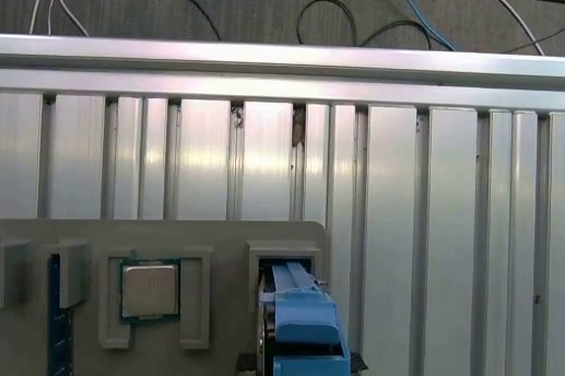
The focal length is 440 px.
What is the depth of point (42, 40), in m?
0.28
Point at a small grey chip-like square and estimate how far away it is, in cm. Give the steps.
Location: (151, 284)
Endpoints: (122, 290), (177, 290)
Apparent size = 177 − 122 = 55 px
Actual size ≈ 3.1 cm
Distance from the camera = focal length × actual size / apparent size = 440 × 3.1 / 55 = 24.8 cm
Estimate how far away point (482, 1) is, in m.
1.15
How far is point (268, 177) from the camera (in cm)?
27.8
